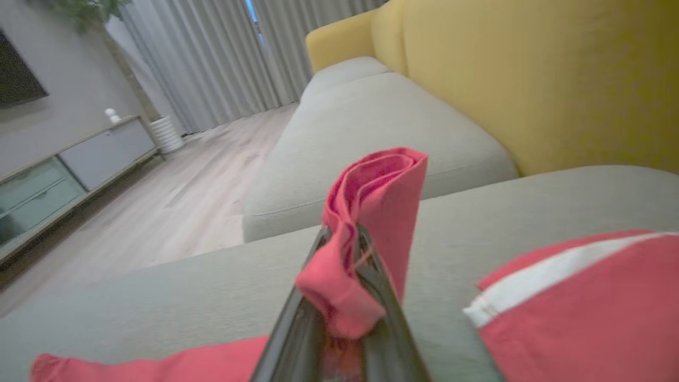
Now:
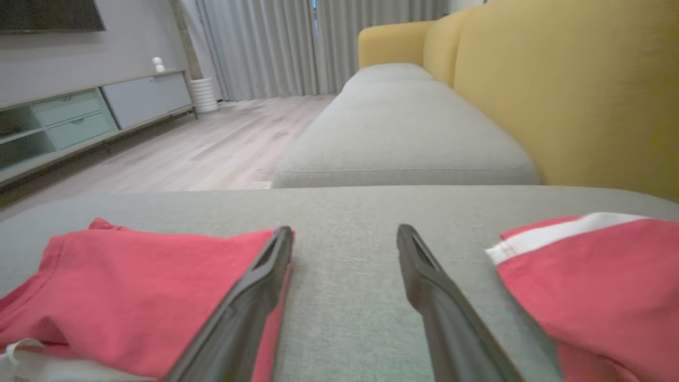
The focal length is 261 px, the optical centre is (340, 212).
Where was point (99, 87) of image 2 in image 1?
[56, 154]
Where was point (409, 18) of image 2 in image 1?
[352, 12]
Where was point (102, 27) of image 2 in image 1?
[44, 93]
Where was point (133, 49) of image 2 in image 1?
[83, 106]
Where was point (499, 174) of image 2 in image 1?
[470, 171]
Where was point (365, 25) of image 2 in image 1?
[310, 28]
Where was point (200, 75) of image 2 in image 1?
[158, 115]
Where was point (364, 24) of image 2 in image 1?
[309, 28]
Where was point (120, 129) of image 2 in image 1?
[87, 192]
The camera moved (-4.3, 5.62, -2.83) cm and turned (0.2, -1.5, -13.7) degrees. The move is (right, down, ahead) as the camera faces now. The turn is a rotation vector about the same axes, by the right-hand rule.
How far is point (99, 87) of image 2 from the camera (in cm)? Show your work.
In image 1: (56, 154)
Lens distortion: too large to triangulate
Depth by eye: about 175.9 cm
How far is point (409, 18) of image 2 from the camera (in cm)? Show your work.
In image 1: (352, 12)
Lens distortion: small
With the camera's turn undone = (352, 12) rotated by (-0.2, 1.5, 13.7) degrees = (406, 22)
Disparity in y = 22 - 18 = 4 px, too small to triangulate
Depth by eye: about 289.9 cm
